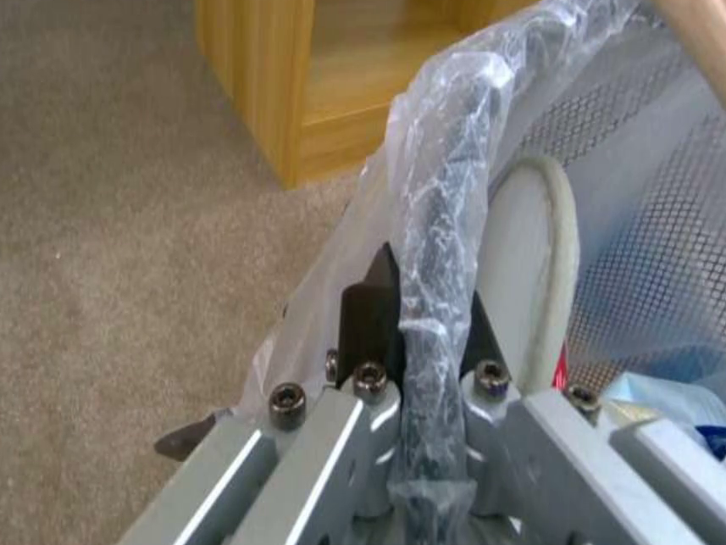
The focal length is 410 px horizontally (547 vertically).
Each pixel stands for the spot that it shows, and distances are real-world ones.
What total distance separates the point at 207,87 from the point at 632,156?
2.341 ft

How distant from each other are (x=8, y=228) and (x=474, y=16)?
2.861 feet

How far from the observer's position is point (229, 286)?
0.522 metres

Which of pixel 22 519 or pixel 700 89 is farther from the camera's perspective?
pixel 22 519

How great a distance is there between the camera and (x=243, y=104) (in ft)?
2.257

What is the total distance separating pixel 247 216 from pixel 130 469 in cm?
29.2

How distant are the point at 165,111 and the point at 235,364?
0.387 m

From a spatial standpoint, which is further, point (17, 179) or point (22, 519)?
point (17, 179)

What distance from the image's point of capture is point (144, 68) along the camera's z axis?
0.722 meters

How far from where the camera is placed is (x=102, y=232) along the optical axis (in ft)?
1.720

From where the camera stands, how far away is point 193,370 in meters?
0.454

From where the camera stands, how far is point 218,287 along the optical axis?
0.517 metres

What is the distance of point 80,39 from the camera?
0.727 meters

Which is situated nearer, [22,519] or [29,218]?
[22,519]

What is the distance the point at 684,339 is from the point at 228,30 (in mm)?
681

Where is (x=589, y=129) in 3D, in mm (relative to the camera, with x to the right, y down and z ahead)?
(91, -43, 165)

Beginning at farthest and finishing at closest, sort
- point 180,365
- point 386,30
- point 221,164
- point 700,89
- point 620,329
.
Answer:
point 386,30
point 221,164
point 180,365
point 620,329
point 700,89

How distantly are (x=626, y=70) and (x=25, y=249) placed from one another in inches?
23.78

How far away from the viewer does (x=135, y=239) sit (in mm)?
529

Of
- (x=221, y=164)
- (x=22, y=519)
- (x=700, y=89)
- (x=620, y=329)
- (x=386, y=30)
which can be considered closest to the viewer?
(x=700, y=89)

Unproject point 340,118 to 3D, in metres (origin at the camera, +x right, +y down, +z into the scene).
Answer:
(-0.033, -0.173, 0.618)

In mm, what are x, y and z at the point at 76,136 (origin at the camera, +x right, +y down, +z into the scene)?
(-420, -150, 603)

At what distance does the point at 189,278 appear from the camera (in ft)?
1.690
